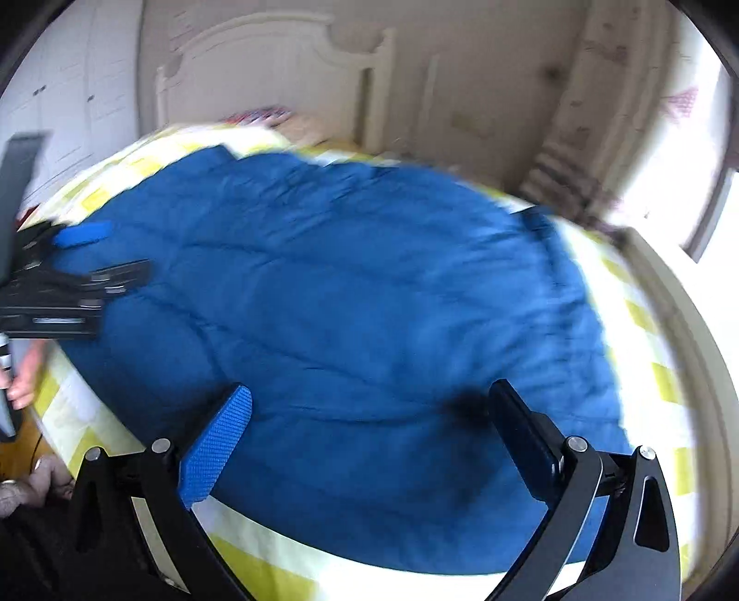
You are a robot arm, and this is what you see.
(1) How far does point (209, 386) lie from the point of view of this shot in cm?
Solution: Estimated at 11.7 centimetres.
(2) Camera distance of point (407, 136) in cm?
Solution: About 102.9 centimetres.
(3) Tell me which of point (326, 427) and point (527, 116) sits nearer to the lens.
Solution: That's point (326, 427).
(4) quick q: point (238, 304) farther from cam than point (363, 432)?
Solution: yep
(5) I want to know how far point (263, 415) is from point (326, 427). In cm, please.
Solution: roughly 2.9 centimetres
